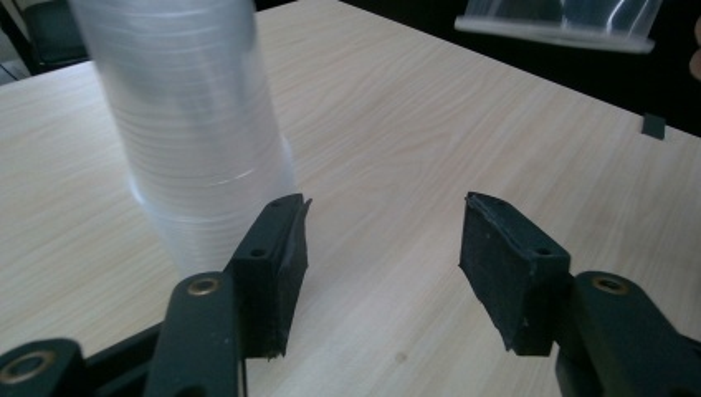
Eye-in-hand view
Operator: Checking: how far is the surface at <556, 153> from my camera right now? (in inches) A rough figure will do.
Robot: 13 inches
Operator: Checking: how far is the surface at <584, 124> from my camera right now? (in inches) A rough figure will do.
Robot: 15 inches
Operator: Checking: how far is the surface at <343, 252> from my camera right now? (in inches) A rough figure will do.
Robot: 10 inches
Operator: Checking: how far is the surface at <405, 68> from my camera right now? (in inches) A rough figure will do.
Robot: 17 inches
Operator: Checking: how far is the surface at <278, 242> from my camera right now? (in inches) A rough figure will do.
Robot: 3 inches
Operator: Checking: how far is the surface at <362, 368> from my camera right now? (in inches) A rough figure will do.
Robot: 8 inches
